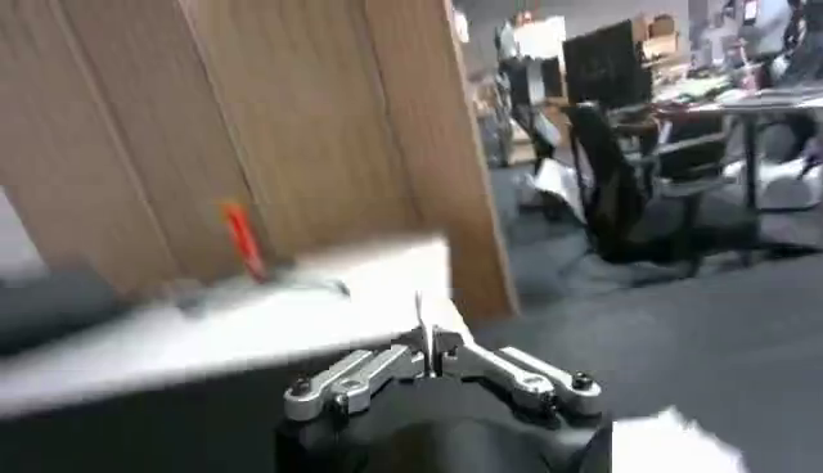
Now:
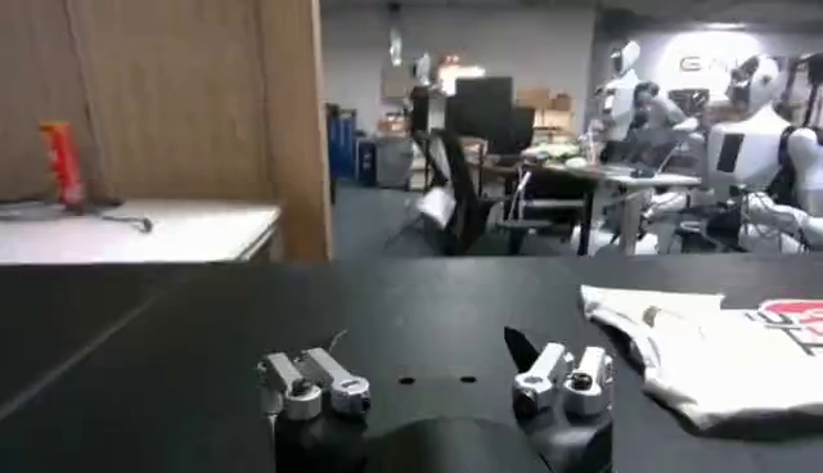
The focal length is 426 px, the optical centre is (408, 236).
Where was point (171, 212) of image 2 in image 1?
[346, 262]
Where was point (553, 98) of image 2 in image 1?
[650, 22]
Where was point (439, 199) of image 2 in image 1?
[556, 173]
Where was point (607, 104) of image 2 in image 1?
[749, 14]
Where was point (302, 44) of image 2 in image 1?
[440, 62]
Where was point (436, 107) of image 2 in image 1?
[533, 76]
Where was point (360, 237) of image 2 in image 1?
hidden
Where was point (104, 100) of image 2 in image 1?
[255, 164]
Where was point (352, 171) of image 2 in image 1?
hidden
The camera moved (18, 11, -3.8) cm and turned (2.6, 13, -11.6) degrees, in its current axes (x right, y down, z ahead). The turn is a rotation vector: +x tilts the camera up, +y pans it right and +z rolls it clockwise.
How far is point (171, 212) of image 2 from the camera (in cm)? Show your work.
Same point in image 1: (346, 262)
Lens distortion: small
Without the rotation = (346, 262) rotated by (-2.6, -13, 11.6) degrees = (236, 260)
Shift in x = 236 - 171 = 65 px
Pixels from centre = 236 - 408 = -172 px
Depth = (focal length × move right - pixels from centre × move ahead) / shift = (426 × 18 - (-172) × (-3.8)) / 65 = (7668 - 653.6) / 65 = 7014.4 / 65 = 107.9 cm
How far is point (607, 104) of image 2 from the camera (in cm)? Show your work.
Same point in image 1: (749, 14)
Lens distortion: small
Without the rotation = (749, 14) rotated by (-2.6, -13, 11.6) degrees = (637, 119)
Shift in x = 637 - 607 = 30 px
Pixels from centre = 637 - 408 = 229 px
Depth = (focal length × move right - pixels from centre × move ahead) / shift = (426 × 18 - 229 × (-3.8)) / 30 = (7668 - (-870.2)) / 30 = 8538.2 / 30 = 284.6 cm
